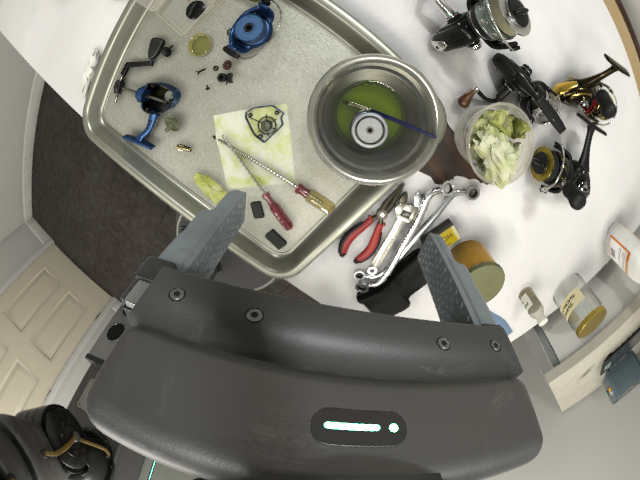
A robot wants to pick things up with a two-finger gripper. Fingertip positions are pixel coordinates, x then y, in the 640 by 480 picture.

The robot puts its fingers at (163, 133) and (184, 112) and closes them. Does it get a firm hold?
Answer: Yes

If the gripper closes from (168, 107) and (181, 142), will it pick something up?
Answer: No

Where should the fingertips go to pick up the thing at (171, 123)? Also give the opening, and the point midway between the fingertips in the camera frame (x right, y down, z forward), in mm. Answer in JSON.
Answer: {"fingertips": [[166, 133], [183, 113]], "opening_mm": 40, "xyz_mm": [-189, -151, 277]}

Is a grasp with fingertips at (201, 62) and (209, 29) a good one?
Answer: Yes

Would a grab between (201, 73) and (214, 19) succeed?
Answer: Yes

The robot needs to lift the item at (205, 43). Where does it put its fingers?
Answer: [[194, 65], [209, 26]]

